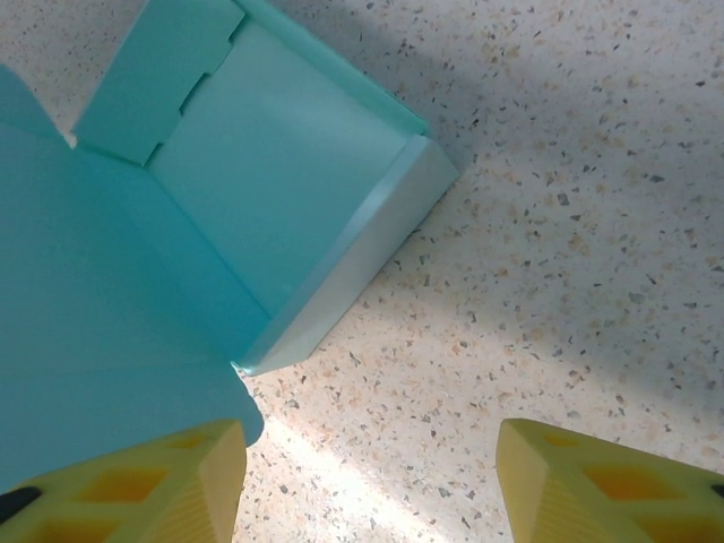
**Gripper-frame vertical error to the box located at (261, 192), in cm?**
1.5 cm up

**Quick one: depth of the box located at (261, 192), in cm?**
20.9 cm

**Does the end effector have to travel left to line up with the box located at (261, 192)?**
Yes

